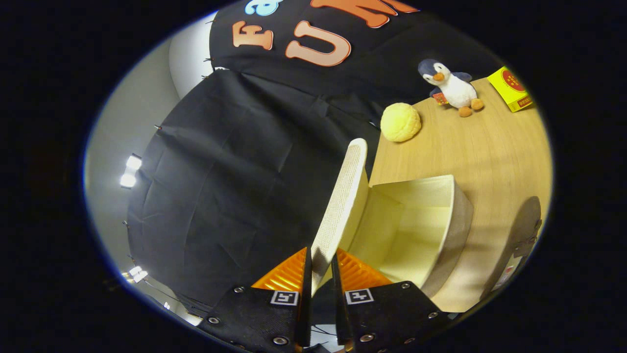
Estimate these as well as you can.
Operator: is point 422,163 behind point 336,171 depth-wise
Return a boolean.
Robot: false
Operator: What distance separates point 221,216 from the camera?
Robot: 744 mm
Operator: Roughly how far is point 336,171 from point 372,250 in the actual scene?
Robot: 721 mm
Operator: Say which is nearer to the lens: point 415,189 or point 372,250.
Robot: point 415,189
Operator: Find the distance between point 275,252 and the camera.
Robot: 820 mm
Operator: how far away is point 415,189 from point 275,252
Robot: 826 mm
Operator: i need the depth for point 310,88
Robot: 878 mm
